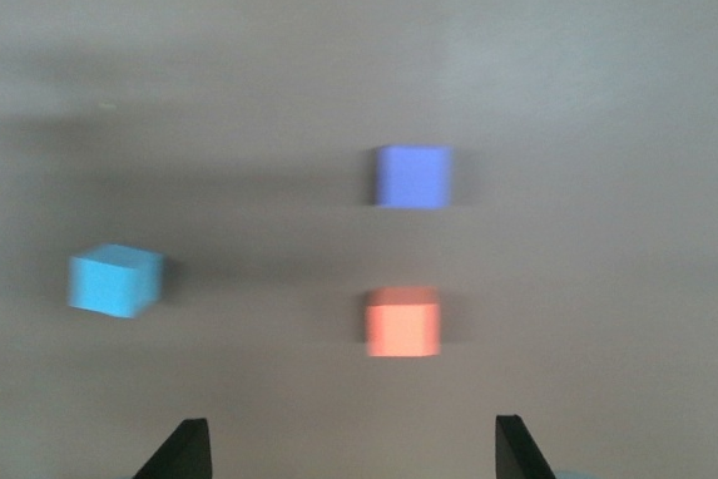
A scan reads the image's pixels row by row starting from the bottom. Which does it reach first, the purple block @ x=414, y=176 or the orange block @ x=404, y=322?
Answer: The orange block
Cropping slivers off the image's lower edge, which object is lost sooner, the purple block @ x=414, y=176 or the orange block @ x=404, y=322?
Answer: The orange block
